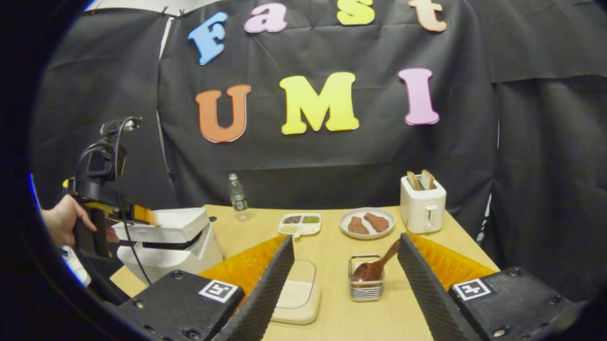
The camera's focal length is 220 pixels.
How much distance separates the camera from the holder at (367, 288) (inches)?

About 14.1 in.

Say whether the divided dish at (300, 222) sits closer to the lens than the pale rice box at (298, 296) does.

No.

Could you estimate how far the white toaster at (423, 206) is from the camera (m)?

About 0.555 m.

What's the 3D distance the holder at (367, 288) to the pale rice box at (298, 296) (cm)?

About 14.5 cm.

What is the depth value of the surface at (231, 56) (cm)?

About 89.3 cm.

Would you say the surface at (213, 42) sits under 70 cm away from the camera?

No.

